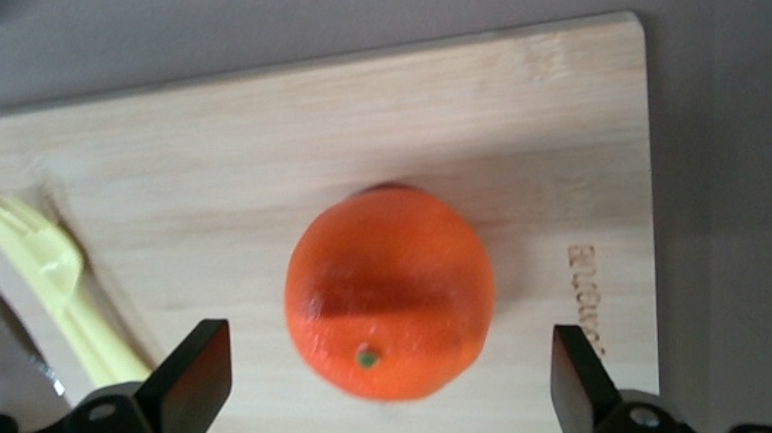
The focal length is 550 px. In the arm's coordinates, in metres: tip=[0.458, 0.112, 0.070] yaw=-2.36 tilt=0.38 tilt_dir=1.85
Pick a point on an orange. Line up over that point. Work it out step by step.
Orange: pixel (390, 292)
Spot straight below the gripper: (401, 325)
Offset right in the picture ≈ -0.004 m
Offset up in the picture ≈ 0.011 m
Picture right, in the arm's axes = (cos(yaw), sin(yaw)) = (cos(-2.36), sin(-2.36)) = (-0.710, -0.704)
Picture up, in the arm's axes = (-sin(yaw), cos(yaw)) = (0.704, -0.710)
Move = offset right × picture right + offset up × picture up = -0.004 × (-0.710, -0.704) + 0.011 × (0.704, -0.710) = (0.011, -0.005) m
New position = tip + move = (0.458, 0.112) + (0.011, -0.005) = (0.469, 0.107) m
Distance to move = √(0.011² + (-0.005)²) = 0.012 m
Already lined up (within 0.02 m)? 0.012 < 0.02, so yes
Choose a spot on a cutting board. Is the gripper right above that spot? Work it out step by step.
Cutting board: pixel (323, 169)
Spot straight below the gripper: (401, 325)
Offset right in the picture ≈ -0.043 m
Offset up in the picture ≈ 0.028 m
Picture right, in the arm's axes = (cos(yaw), sin(yaw)) = (cos(-2.36), sin(-2.36)) = (-0.710, -0.704)
Picture up, in the arm's axes = (-sin(yaw), cos(yaw)) = (0.704, -0.710)
Move = offset right × picture right + offset up × picture up = -0.043 × (-0.710, -0.704) + 0.028 × (0.704, -0.710) = (0.050, 0.010) m
New position = tip + move = (0.458, 0.112) + (0.050, 0.010) = (0.508, 0.122) m
Distance to move = √(0.050² + 0.010²) = 0.051 m
Lined up (within 0.02 m)? 0.051 ≥ 0.02, so no
